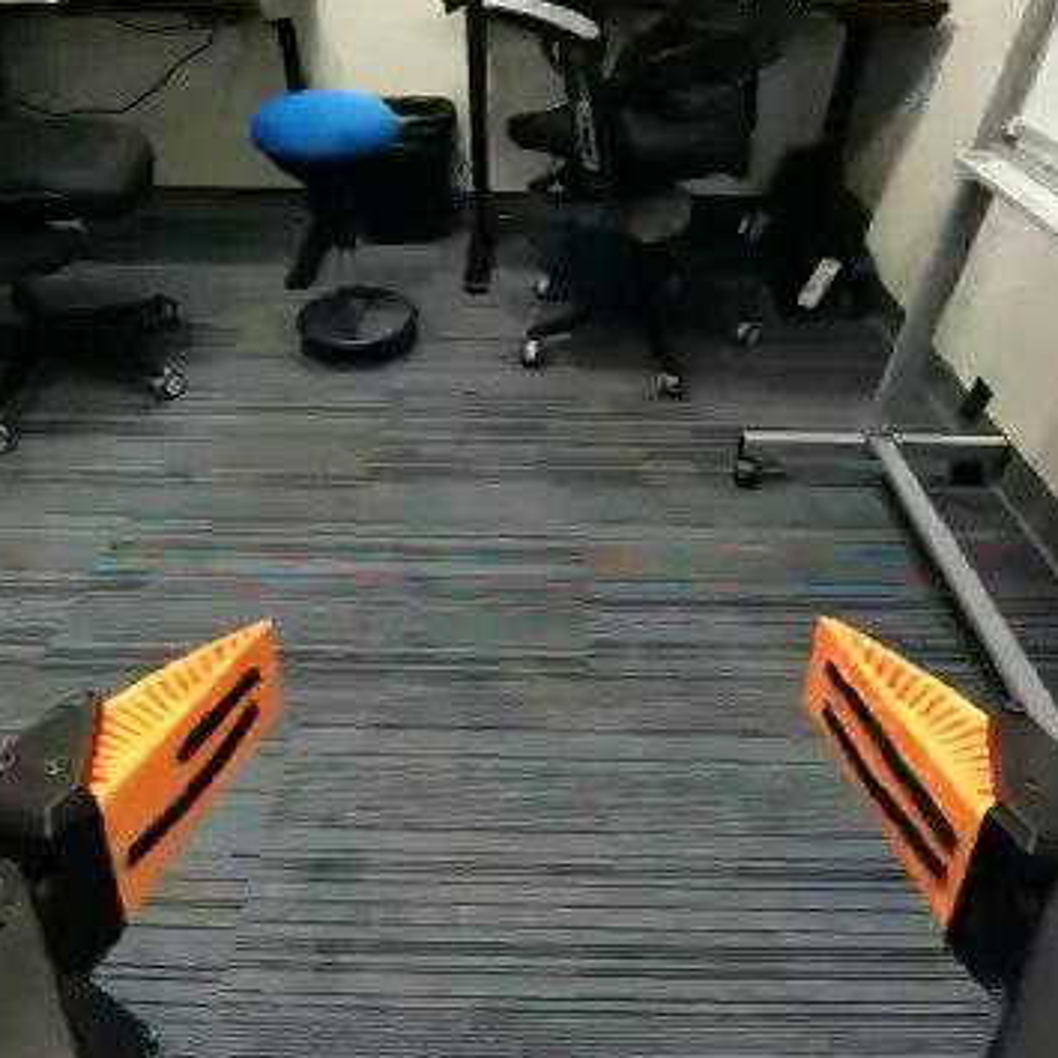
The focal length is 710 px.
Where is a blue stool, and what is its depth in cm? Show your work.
Location: (324, 135)
Edge pixels: (324, 92), (345, 360)
Size in the image = √((345 - 324)² + (360 - 92)²) = 269 px
Real size ≈ 60.3 cm
Depth = focal length × real size / size in the image = 710 × 60.3 / 269 = 159.2 cm
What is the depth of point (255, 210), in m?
2.649
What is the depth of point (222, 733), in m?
0.166
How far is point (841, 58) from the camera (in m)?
2.134
